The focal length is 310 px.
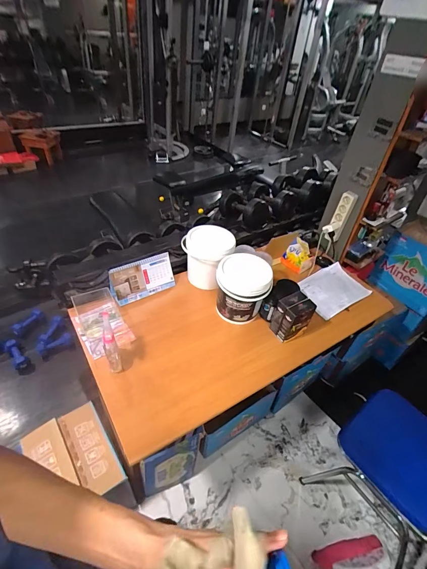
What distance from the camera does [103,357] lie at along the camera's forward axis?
1.010 meters

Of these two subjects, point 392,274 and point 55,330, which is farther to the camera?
point 55,330

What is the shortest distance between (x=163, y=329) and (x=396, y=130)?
1.227 meters

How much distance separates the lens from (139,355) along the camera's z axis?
1051mm

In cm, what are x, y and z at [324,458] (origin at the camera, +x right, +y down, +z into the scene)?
(60.8, 95.7, 167.8)

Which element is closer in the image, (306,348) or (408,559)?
(306,348)

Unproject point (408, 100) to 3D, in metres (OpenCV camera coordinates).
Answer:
(0.779, -0.738, 1.223)

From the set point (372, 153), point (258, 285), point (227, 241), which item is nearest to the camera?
point (258, 285)

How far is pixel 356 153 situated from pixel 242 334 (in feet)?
3.333

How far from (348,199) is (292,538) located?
1.626 metres

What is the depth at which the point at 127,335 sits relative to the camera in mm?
1109

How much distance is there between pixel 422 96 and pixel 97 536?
1633mm

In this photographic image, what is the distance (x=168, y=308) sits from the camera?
125.5cm

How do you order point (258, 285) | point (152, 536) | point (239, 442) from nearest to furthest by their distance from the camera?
point (152, 536) → point (258, 285) → point (239, 442)

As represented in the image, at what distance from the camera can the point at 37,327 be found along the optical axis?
2.181 metres

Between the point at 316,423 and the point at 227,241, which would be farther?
the point at 316,423

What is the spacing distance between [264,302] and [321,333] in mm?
268

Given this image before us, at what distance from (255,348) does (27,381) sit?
161.6 cm

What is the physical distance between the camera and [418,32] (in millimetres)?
1053

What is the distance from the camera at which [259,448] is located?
1.664m

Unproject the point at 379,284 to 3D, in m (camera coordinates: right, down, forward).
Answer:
(1.077, -0.002, 1.985)

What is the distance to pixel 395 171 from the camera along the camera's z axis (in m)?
1.383

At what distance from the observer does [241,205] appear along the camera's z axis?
5.749 ft
